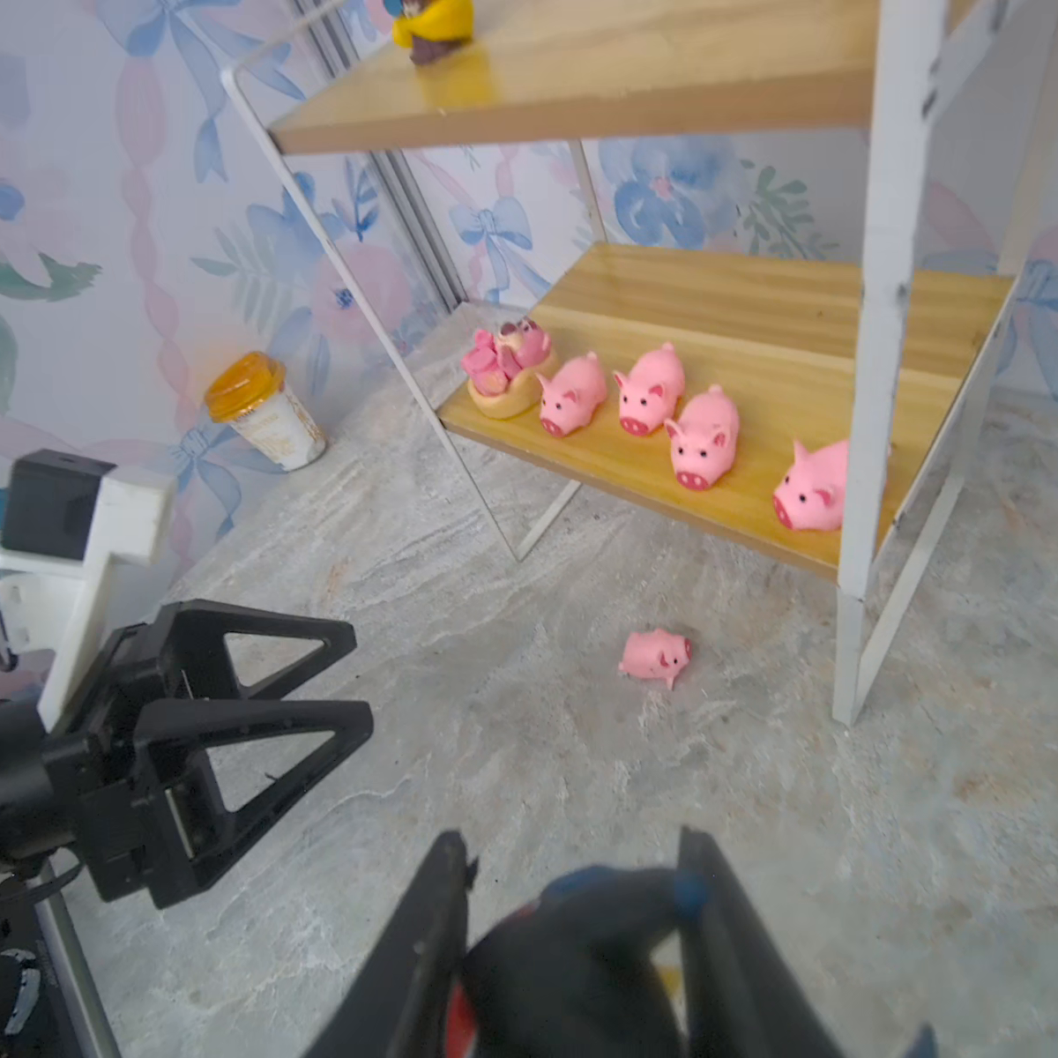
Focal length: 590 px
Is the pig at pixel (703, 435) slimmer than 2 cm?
No
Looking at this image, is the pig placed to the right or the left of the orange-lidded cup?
Right
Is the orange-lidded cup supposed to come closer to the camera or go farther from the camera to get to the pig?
Closer
